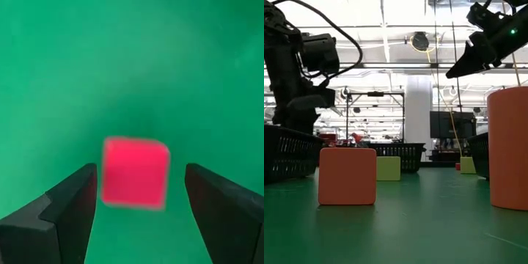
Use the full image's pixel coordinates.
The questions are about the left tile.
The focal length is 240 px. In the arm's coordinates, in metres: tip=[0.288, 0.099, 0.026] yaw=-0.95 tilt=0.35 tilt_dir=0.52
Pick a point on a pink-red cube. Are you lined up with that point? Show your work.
Pink-red cube: pixel (133, 172)
Spot straight below the gripper: (135, 167)
Gap right in the picture ≈ 0.000 m
Gap up in the picture ≈ -0.004 m
Picture right, in the arm's axes = (cos(yaw), sin(yaw)) = (cos(-0.95), sin(-0.95)) = (0.582, -0.813)
Picture up, in the arm's axes = (-sin(yaw), cos(yaw)) = (0.813, 0.582)
Move = gap right × picture right + gap up × picture up = 0.000 × (0.582, -0.813) + (-0.004) × (0.813, 0.582) = (-0.003, -0.002) m
New position = tip + move = (0.288, 0.099) + (-0.003, -0.002) = (0.285, 0.097) m
Length of the move = √((-0.003)² + (-0.002)²) = 0.004 m
Lined up (within 0.02 m)? 0.004 < 0.02, so yes
